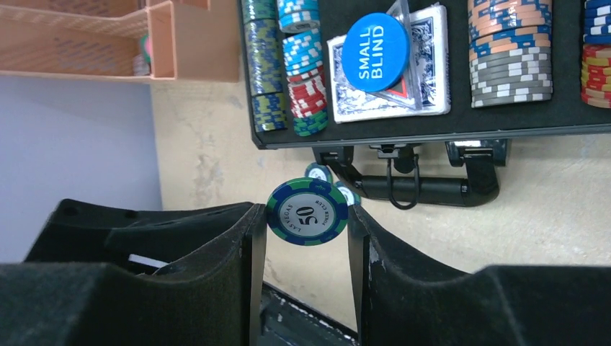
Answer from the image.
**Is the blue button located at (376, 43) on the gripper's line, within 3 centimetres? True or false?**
false

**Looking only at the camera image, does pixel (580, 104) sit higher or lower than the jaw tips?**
higher

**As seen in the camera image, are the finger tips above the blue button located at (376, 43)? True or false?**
false

